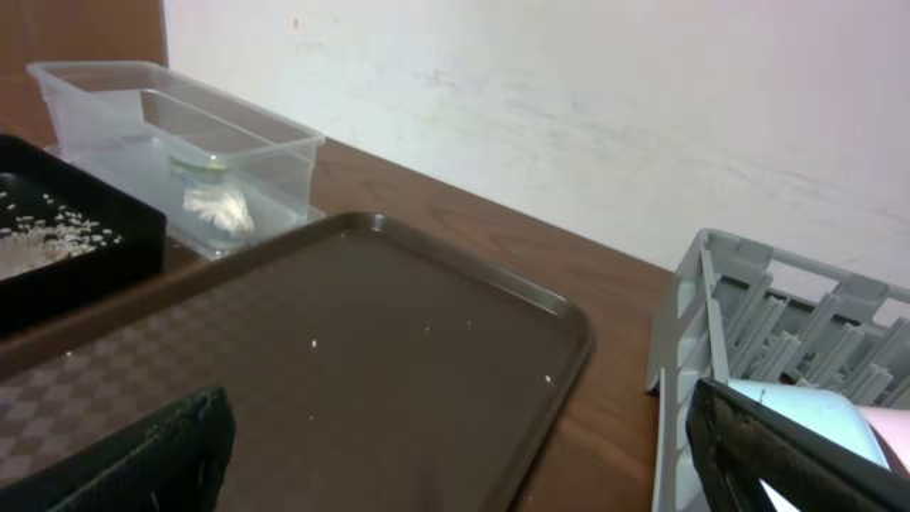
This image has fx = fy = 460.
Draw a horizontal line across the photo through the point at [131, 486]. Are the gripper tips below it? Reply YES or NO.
NO.
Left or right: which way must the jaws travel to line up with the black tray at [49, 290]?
left
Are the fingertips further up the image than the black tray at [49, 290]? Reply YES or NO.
NO.
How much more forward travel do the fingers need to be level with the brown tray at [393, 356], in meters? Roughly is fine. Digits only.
0.22
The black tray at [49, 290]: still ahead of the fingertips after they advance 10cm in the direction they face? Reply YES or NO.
YES.
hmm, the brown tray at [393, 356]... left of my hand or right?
left
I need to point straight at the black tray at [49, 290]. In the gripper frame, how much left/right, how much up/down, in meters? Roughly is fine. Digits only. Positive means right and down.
-0.28, 0.08
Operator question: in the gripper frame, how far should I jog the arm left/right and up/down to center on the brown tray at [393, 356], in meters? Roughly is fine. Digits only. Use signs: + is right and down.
-0.05, 0.15
